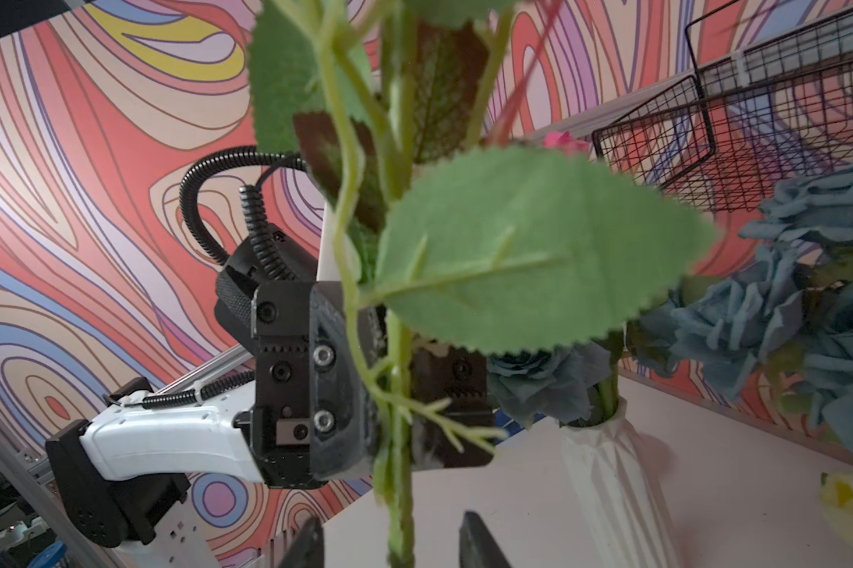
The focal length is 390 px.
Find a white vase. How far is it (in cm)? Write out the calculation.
Location: (617, 487)
Edge pixels: (588, 527), (664, 499)
Apparent span = √((664 - 588)² + (527 - 499)²) = 81 px
Real span ≈ 8.1 cm
Distance from the camera = focal length × real span / apparent span = 390 × 8.1 / 81 = 39.0 cm
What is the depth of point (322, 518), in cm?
84.5
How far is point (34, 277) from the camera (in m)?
0.635
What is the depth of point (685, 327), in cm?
24.6
